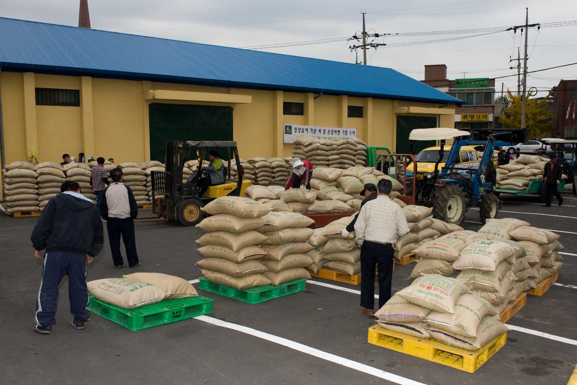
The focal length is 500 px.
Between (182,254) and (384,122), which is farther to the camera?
(384,122)

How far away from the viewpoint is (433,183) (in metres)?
14.3

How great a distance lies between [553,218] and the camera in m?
15.1

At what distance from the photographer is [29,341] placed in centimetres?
556

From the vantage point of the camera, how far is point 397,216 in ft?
20.6

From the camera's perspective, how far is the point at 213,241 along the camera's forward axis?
24.7 ft

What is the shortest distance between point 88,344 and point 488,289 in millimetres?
4702

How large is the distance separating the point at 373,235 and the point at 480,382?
2.12 metres

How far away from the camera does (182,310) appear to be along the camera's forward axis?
6.25 m

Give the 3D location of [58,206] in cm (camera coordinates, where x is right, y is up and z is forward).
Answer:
(-262, -16, 576)

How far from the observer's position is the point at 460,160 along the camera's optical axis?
19.6 metres

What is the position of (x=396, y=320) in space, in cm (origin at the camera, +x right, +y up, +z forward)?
(118, -139, 550)

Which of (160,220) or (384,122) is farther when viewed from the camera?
(384,122)

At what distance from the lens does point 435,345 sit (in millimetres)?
5176

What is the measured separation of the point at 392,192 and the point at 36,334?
9.35 metres

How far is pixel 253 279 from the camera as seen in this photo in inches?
283

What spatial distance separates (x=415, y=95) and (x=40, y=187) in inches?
883

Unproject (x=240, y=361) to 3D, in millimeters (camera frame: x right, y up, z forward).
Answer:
(-485, -1719, 5145)

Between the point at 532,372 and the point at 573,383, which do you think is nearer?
the point at 573,383

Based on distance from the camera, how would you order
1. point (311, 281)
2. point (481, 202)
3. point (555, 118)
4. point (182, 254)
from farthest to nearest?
point (555, 118) > point (481, 202) > point (182, 254) > point (311, 281)

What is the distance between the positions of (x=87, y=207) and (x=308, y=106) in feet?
66.7

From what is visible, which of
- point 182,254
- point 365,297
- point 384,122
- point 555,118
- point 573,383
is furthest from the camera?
point 555,118

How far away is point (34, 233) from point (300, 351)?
128 inches
